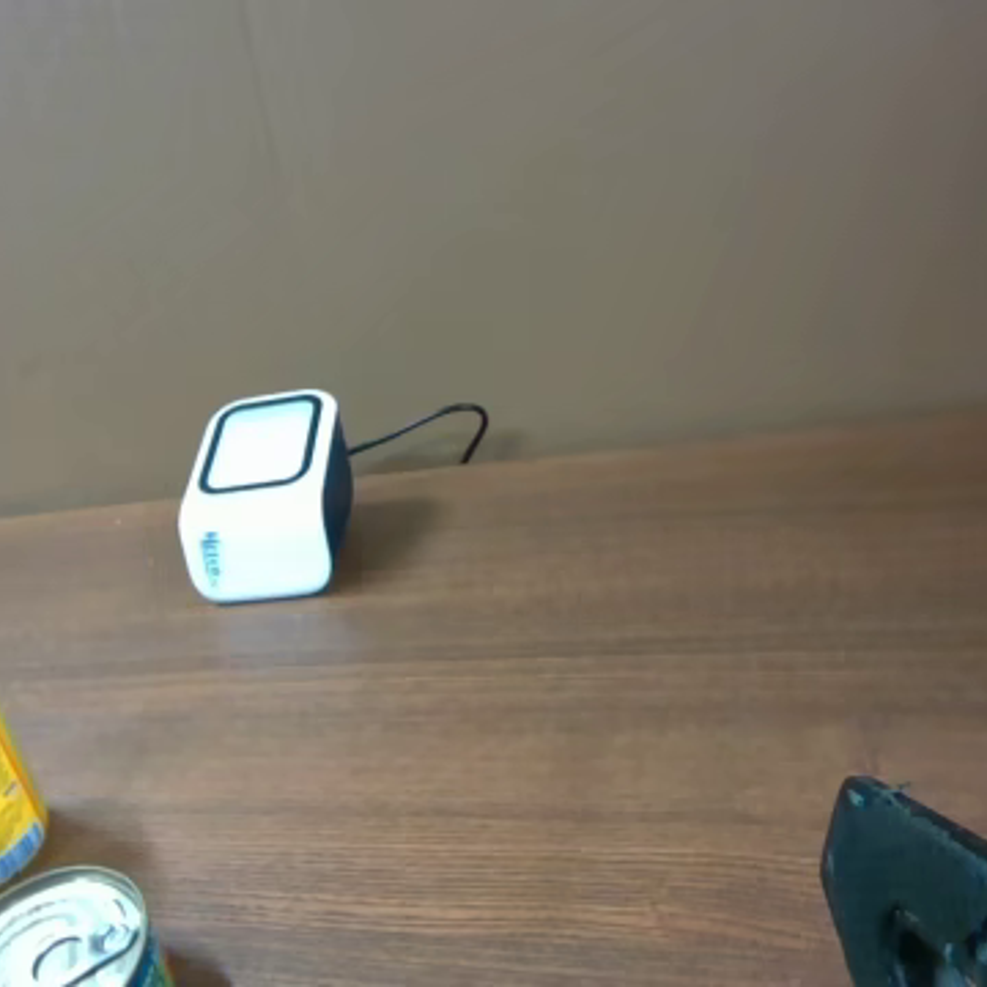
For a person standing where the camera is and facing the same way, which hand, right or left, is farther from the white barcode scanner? right
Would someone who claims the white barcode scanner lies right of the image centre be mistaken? yes
